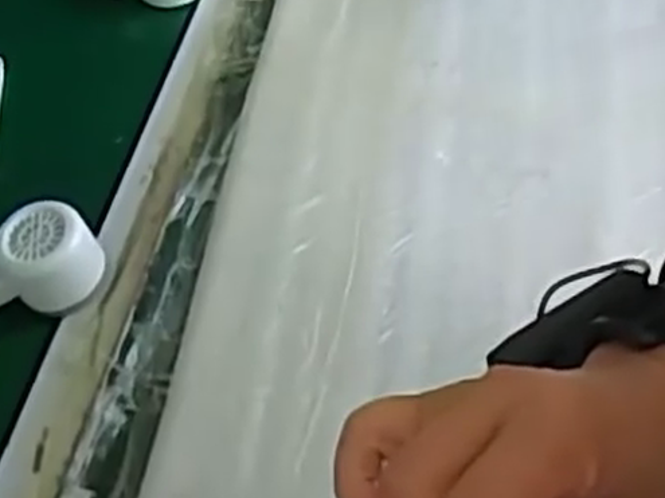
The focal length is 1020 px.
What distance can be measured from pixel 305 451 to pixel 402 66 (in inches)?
11.82

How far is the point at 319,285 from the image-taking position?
0.65 metres

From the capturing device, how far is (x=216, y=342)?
0.64 m

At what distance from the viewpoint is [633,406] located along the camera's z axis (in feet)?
1.06

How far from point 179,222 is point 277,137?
0.293 ft

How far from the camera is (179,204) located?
692 millimetres

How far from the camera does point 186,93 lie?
2.499 feet

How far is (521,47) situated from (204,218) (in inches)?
10.53

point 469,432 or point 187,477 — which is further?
point 187,477

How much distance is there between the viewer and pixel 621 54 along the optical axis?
738mm

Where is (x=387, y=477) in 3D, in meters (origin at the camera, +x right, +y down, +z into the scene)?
(0.016, 0.065, 0.300)

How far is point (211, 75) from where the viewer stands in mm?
769

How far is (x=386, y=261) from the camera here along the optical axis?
65.6 centimetres

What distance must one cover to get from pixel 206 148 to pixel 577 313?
36.7 cm

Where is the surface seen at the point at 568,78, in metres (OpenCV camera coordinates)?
(0.172, -0.125, 0.731)

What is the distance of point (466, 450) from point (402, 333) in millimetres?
335

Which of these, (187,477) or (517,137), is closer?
(187,477)

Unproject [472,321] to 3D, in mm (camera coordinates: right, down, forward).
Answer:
(87, 44, 637)

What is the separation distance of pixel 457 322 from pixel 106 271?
22.5 centimetres

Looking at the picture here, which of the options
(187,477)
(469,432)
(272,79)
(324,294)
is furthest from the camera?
(272,79)

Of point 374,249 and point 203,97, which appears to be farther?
point 203,97

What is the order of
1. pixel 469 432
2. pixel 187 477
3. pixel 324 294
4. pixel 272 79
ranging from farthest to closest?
pixel 272 79, pixel 324 294, pixel 187 477, pixel 469 432

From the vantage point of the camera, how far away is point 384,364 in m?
0.63
